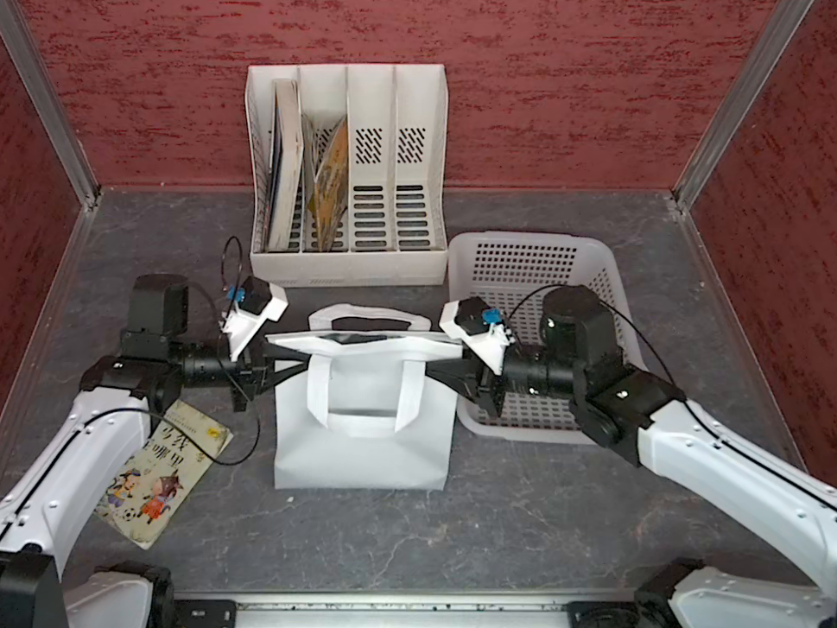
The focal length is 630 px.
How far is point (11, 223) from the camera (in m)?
1.00
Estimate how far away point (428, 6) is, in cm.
96.6
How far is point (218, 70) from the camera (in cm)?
105.9
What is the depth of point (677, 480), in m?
0.56
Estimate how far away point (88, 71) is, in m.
1.06
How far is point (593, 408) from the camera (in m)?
0.61
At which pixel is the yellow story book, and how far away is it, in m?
(326, 149), 0.967 m
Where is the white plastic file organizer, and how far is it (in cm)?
(340, 160), 104.1 cm
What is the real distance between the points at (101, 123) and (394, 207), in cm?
56.3
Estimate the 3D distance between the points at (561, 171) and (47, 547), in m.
1.08
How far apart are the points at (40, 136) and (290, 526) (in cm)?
78.7
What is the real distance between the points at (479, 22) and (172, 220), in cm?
65.7
